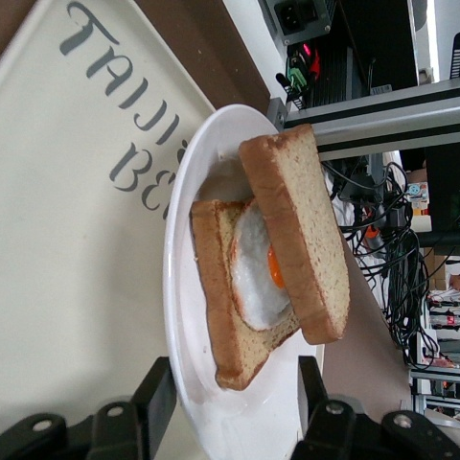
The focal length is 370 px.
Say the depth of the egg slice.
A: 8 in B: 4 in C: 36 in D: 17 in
A
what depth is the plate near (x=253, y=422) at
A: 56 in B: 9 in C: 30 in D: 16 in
B
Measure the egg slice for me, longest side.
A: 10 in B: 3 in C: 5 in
B
